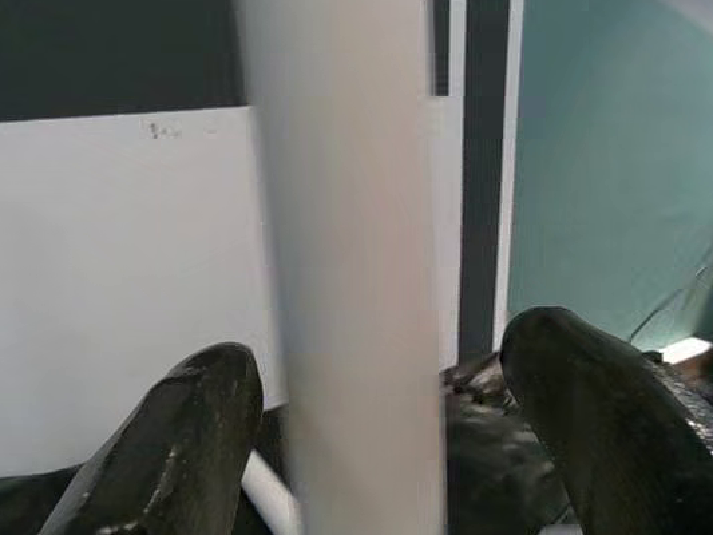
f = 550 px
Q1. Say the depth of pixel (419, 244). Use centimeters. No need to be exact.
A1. Around 9 cm

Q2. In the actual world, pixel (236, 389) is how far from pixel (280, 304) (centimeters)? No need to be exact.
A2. Around 2 cm

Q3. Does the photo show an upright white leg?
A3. Yes

